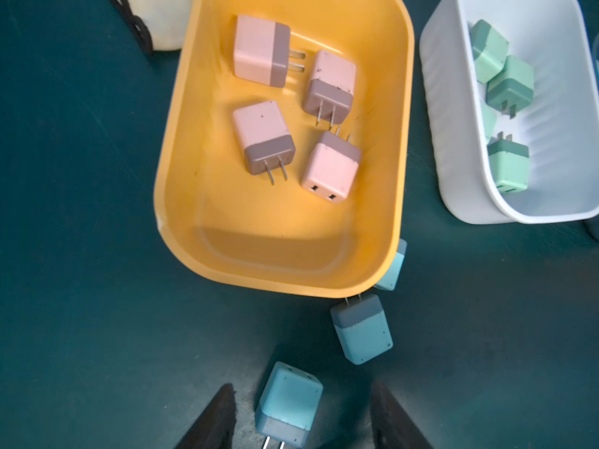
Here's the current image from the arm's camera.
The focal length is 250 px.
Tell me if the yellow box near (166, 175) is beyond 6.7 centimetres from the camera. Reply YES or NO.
YES

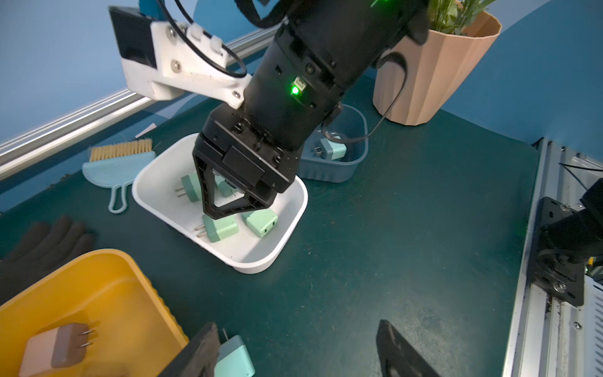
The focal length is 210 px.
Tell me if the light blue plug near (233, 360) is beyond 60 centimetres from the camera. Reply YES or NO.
NO

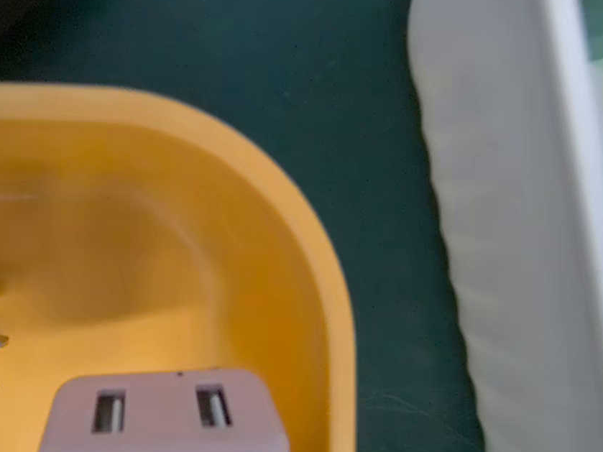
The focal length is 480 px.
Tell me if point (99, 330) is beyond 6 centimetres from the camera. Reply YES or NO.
YES

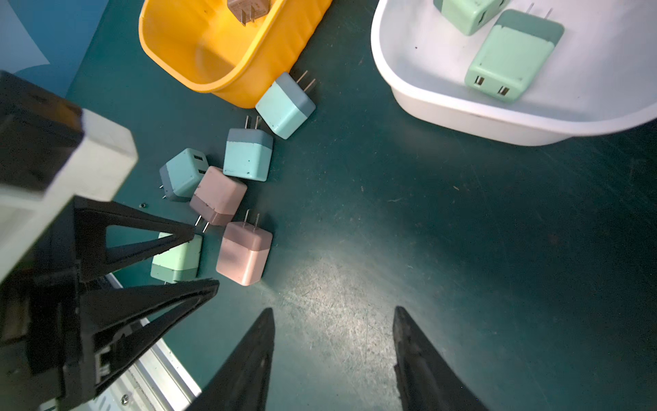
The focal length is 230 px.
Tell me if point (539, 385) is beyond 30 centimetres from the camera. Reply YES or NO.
NO

